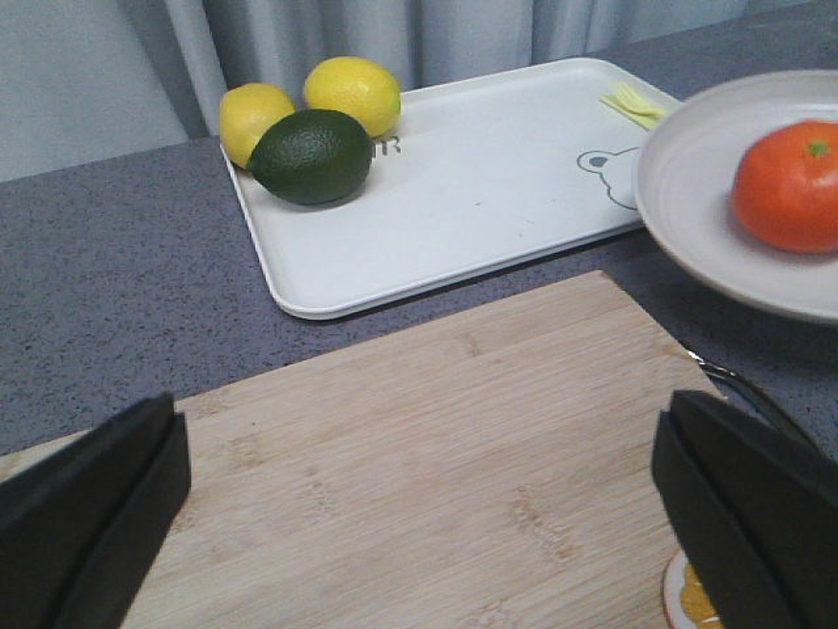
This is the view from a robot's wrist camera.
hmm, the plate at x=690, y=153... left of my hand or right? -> right
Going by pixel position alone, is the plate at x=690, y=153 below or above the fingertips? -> above
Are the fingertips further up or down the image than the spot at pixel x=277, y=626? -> up
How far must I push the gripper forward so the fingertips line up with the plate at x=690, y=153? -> around 0.292 m
